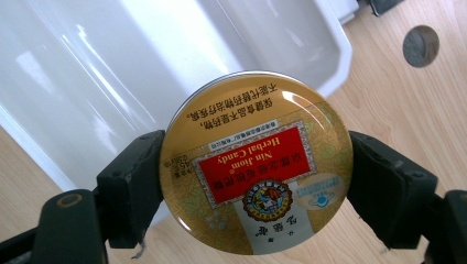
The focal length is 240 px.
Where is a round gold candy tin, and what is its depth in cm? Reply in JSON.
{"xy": [257, 162], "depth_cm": 7.2}
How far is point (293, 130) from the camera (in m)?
0.070
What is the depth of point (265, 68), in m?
0.258
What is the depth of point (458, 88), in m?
0.291
